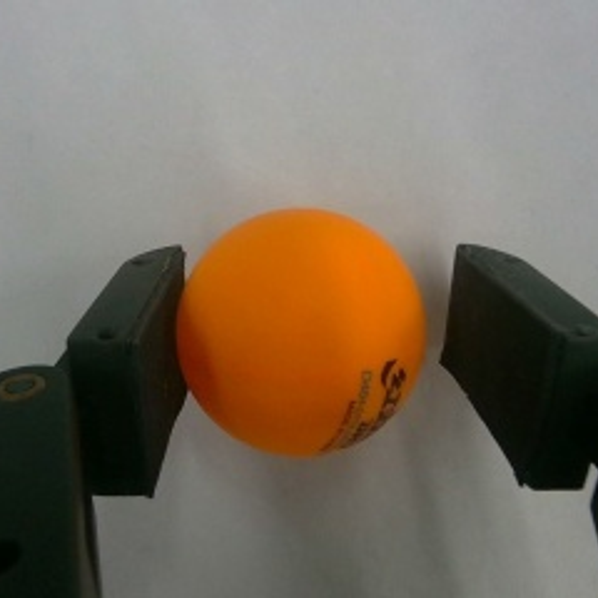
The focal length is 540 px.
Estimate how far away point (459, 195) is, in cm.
11.1
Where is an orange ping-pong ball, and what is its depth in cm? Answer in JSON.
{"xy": [302, 330], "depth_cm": 7.4}
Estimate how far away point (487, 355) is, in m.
0.083
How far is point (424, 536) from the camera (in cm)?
10.7
